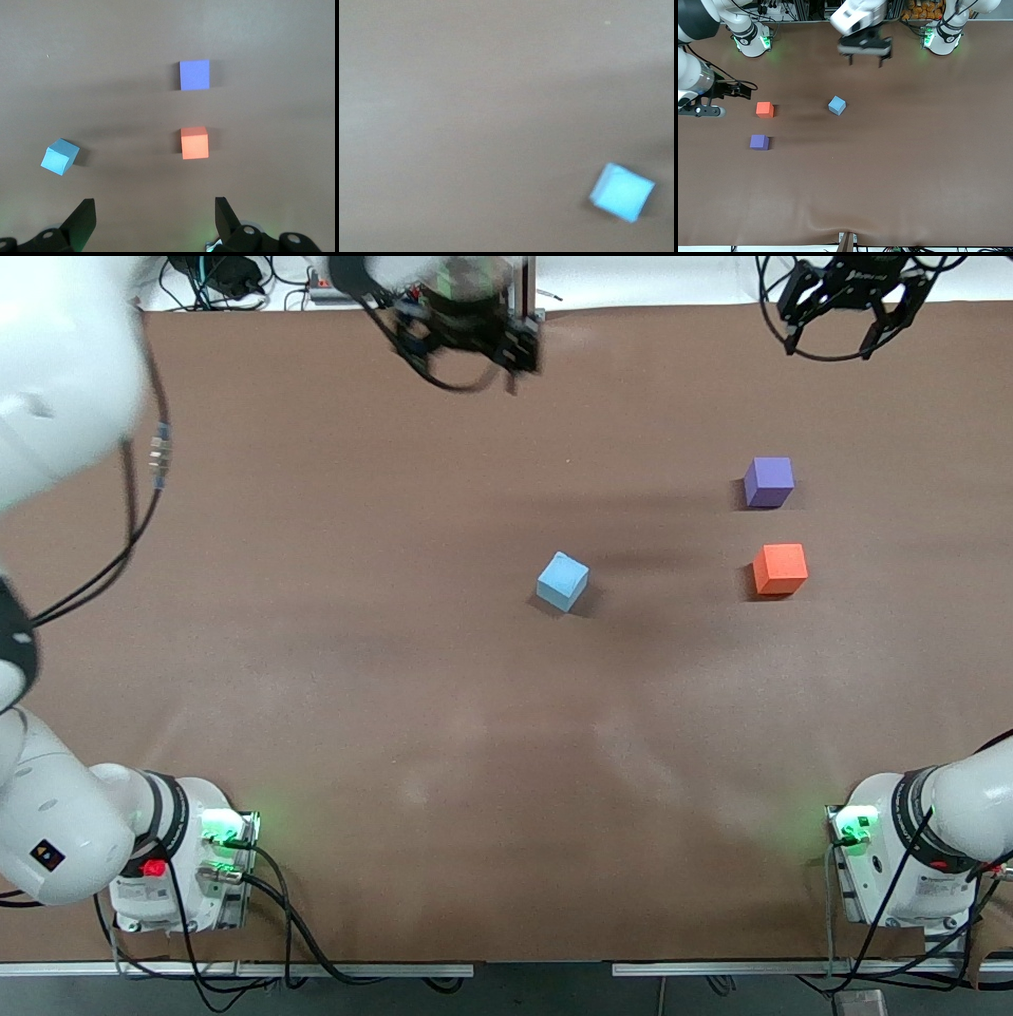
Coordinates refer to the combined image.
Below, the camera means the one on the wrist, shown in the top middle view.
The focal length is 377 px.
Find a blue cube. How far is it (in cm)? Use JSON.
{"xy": [622, 193], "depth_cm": 55.2}
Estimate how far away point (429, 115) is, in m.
0.60
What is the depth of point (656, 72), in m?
0.57
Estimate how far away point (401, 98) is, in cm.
60.0
